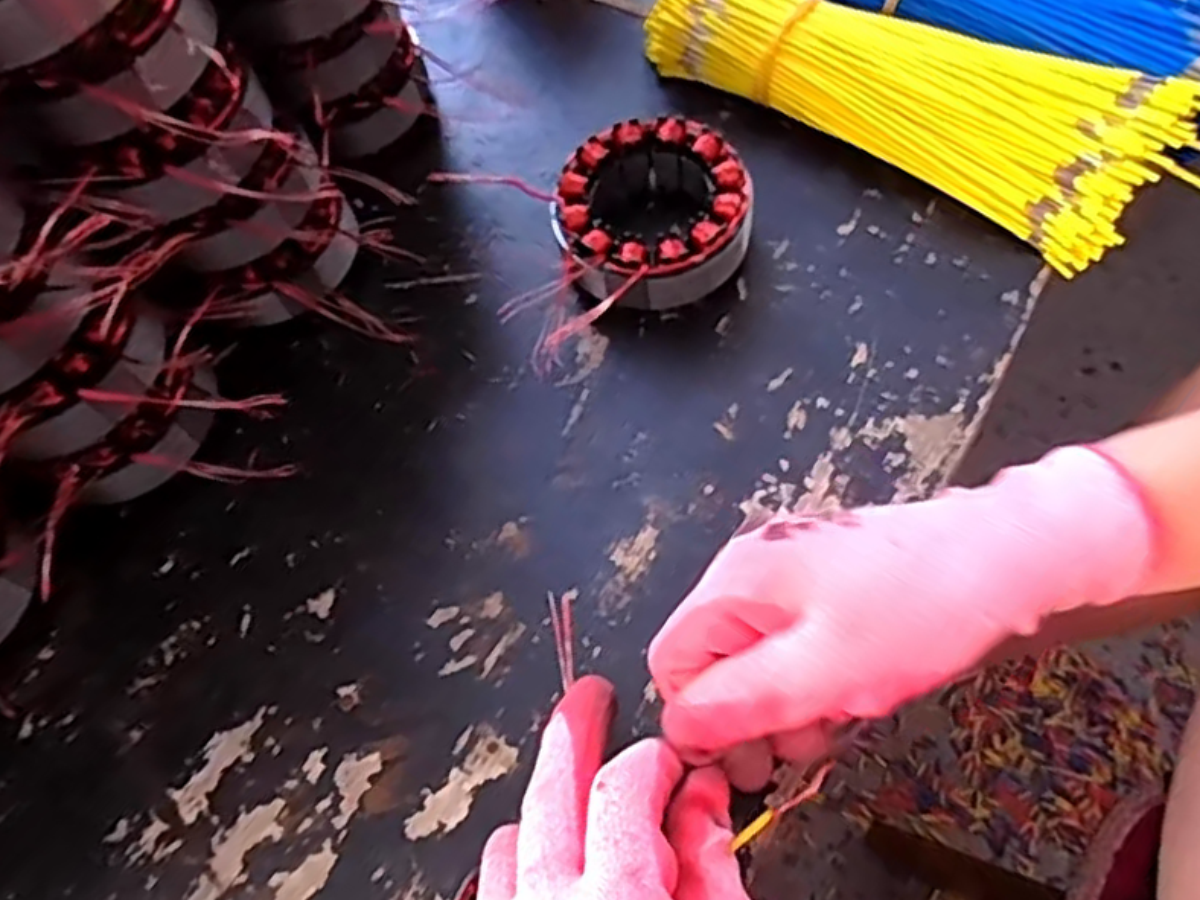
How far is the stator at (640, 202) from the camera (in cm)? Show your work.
Edge pixels: (551, 206), (754, 206)
Actual size ≈ 9.3 cm
Size in pixels = 754 - 551 = 203 px
Focal length ≈ 910 px
Depth = focal length * actual size / size in pixels = 910 * 9.3 / 203 = 41.7 cm
